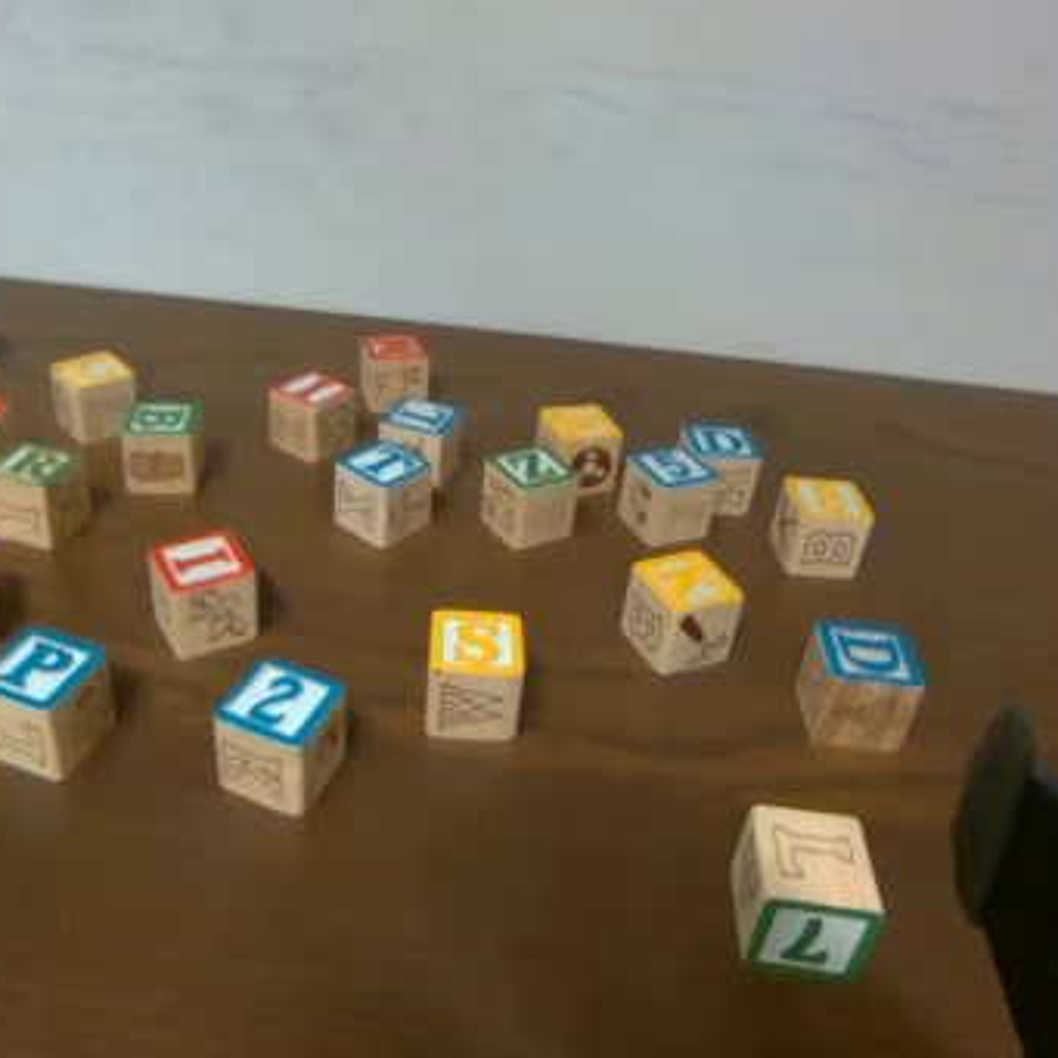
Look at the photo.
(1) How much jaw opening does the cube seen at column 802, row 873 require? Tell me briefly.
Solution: Something like 3.6 cm.
